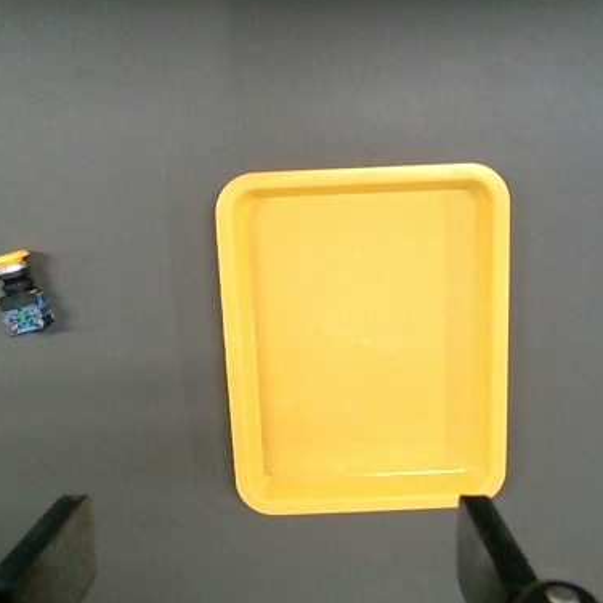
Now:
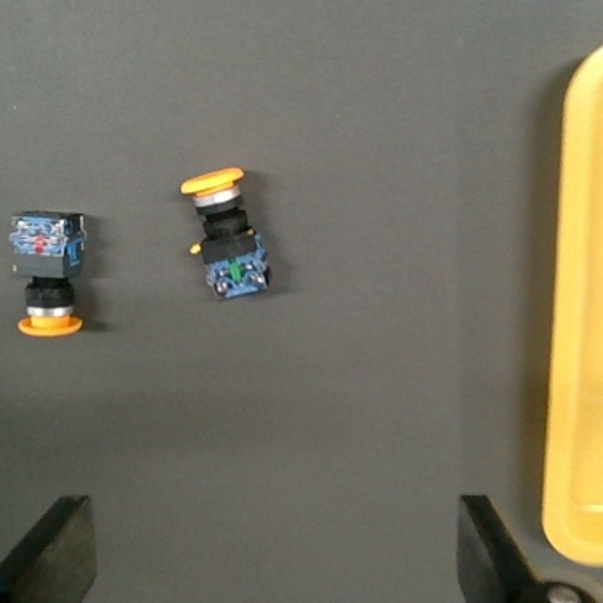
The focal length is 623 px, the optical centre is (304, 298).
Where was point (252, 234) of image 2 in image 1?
[35, 292]
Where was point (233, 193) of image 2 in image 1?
[21, 266]
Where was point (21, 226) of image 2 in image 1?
out of view
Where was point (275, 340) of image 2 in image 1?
[58, 364]
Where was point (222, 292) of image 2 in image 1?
[14, 330]
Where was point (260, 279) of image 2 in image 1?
[39, 322]
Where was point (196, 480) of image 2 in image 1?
[8, 465]
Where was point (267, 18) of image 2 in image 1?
[42, 157]
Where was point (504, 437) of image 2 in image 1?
[216, 428]
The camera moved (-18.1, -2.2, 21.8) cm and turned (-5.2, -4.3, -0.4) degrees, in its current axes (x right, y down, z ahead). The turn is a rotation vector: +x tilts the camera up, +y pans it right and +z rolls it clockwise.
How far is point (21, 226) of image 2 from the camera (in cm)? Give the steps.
Same point in image 1: out of view, so can't triangulate
Depth by eye ≈ 38.8 cm
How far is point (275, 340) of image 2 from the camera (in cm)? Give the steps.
Same point in image 1: (58, 364)
Lens distortion: small
With the camera's turn undone = (58, 364) rotated by (5.2, 4.3, 0.4) degrees = (111, 305)
Parallax in x = 111 - 275 = -164 px
Pixels from centre = 111 - 304 = -193 px
Depth = (focal length · move right - pixels from centre · move ahead) / parallax = (623 · (-18.1) - (-193) · 21.8) / (-164) = (-11276.3 - (-4207.4)) / (-164) = -7068.9 / (-164) = 43.1 cm
